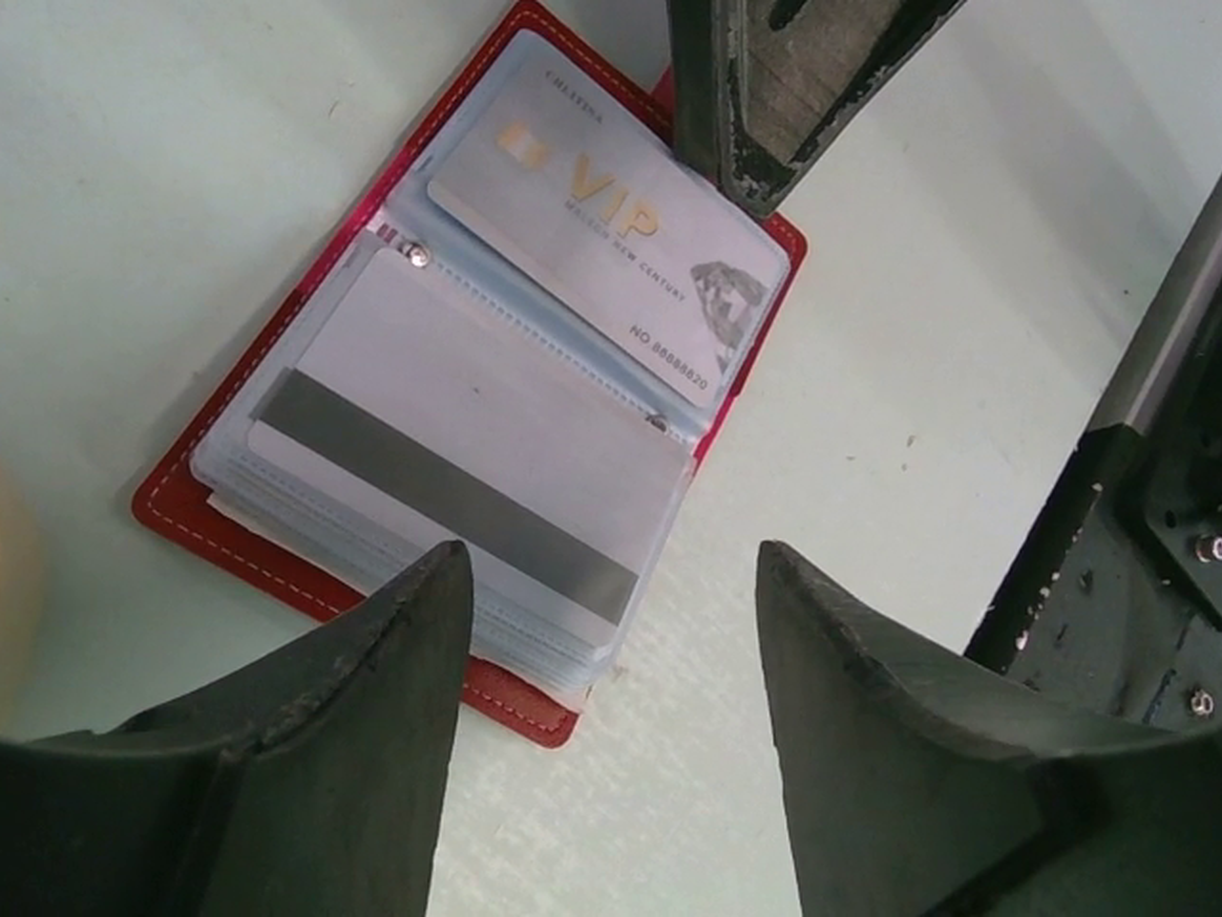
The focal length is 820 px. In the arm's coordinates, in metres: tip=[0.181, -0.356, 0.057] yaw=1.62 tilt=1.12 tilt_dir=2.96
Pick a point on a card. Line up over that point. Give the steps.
Card: pixel (564, 182)
Going straight down, the gripper lands at: (551, 569)
Error right in the image: about 0.005 m
Error up in the image: about 0.095 m
Image right, in the arm's axes = (cos(yaw), sin(yaw)) = (cos(1.62), sin(1.62)) = (-0.049, 0.999)
Image up, in the arm's axes = (-sin(yaw), cos(yaw)) = (-0.999, -0.049)
Move = error right * image right + error up * image up = 0.005 * (-0.049, 0.999) + 0.095 * (-0.999, -0.049) = (-0.095, 0.000) m
New position = tip + move = (0.181, -0.356) + (-0.095, 0.000) = (0.086, -0.356) m
Distance to move = sqrt((-0.095)^2 + 0.000^2) = 0.095 m
Already lined up (within 0.02 m)? 0.095 >= 0.02, so no
